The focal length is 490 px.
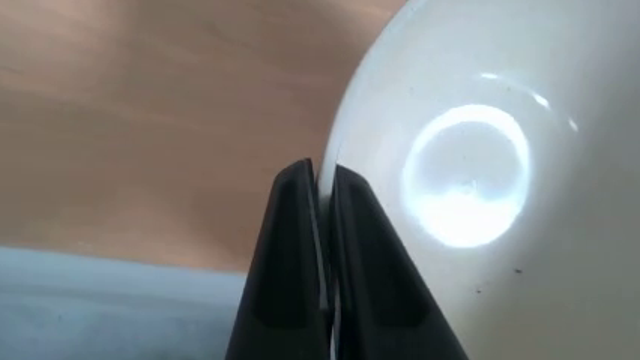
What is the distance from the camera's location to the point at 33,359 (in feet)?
2.51

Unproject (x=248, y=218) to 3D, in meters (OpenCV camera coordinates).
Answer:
(-0.028, 0.015, 0.188)

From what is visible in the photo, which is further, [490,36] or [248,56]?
[248,56]

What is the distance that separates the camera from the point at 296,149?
0.681 feet

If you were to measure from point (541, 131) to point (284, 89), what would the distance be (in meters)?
0.10

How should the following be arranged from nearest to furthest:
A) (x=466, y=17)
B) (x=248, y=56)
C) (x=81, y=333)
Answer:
(x=466, y=17), (x=248, y=56), (x=81, y=333)

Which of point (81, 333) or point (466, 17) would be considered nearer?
point (466, 17)

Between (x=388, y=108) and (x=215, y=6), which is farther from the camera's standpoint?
(x=215, y=6)

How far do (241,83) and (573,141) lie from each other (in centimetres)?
12.8

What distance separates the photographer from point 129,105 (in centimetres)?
18.3

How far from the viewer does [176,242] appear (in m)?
0.17

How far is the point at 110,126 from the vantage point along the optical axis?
0.18m

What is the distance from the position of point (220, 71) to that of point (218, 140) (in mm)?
32

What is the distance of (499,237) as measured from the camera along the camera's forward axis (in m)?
0.18

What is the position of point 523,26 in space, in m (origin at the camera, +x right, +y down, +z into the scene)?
(0.061, -0.046, 0.155)

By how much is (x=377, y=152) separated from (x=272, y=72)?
0.253 feet

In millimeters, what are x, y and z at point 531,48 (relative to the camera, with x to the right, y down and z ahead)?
(66, -41, 162)

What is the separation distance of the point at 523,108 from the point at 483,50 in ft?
0.10

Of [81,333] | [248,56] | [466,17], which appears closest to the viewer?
[466,17]

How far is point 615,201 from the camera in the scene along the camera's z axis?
177 millimetres

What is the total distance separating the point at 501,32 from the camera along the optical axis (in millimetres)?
155

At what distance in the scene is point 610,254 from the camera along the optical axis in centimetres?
17.4

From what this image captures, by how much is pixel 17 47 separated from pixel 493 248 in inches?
7.36
